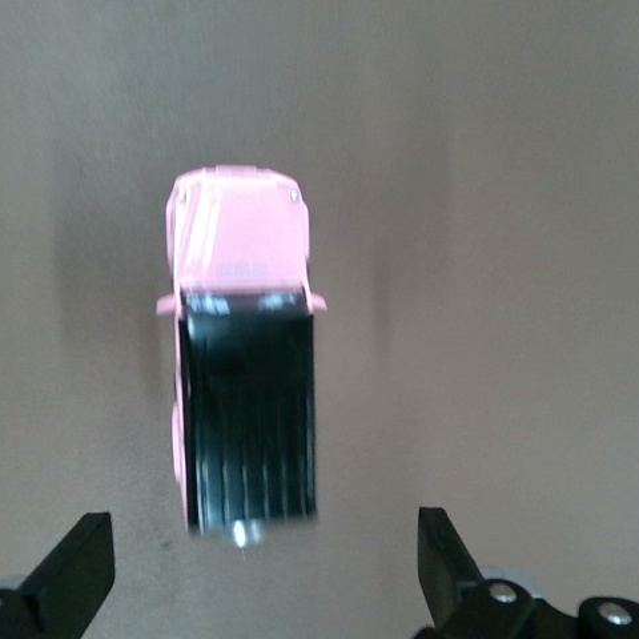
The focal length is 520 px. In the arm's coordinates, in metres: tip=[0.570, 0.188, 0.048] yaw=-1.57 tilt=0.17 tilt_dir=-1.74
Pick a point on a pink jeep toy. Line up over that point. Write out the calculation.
Pink jeep toy: pixel (241, 302)
Where the gripper would land: (258, 474)
Offset right in the picture ≈ -0.007 m
Offset up in the picture ≈ 0.071 m
Picture right, in the arm's axes = (cos(yaw), sin(yaw)) = (cos(-1.57), sin(-1.57)) = (0.001, -1.000)
Picture up, in the arm's axes = (-sin(yaw), cos(yaw)) = (1.000, 0.001)
Move = offset right · picture right + offset up · picture up = -0.007 · (0.001, -1.000) + 0.071 · (1.000, 0.001) = (0.071, 0.007) m
Goal = tip + move = (0.570, 0.188) + (0.071, 0.007) = (0.641, 0.195) m
Distance to move = √(0.071² + 0.007²) = 0.071 m
Lined up before the move (within 0.02 m)? 0.071 ≥ 0.02, so no
